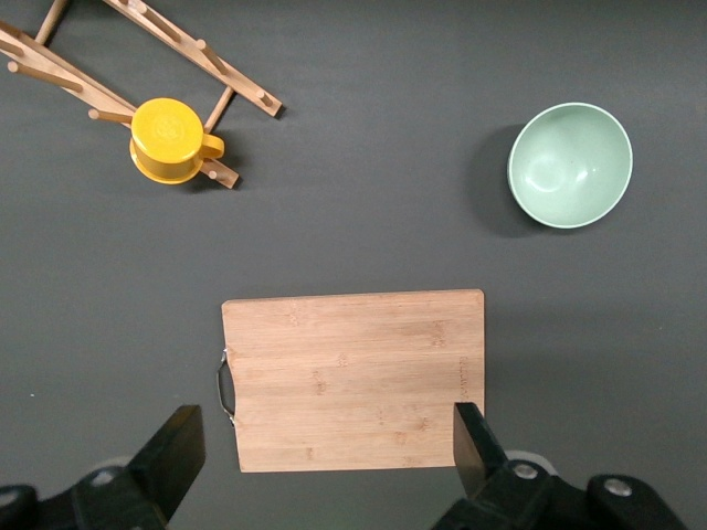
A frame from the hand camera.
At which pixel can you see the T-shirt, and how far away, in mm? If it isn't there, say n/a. n/a
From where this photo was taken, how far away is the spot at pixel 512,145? About 515 millimetres.
